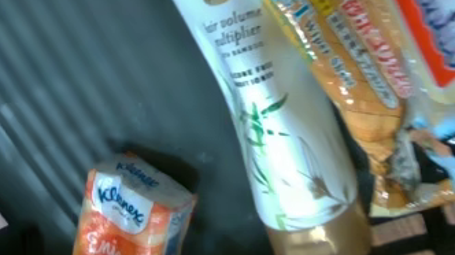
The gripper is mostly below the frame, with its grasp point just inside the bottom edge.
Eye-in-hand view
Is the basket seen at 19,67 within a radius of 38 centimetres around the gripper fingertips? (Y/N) Y
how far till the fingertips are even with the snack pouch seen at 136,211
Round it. 9 centimetres
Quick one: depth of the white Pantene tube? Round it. 18 centimetres
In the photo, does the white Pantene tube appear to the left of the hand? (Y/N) N
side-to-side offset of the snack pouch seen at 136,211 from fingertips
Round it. left 6 centimetres
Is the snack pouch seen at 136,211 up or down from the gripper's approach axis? down
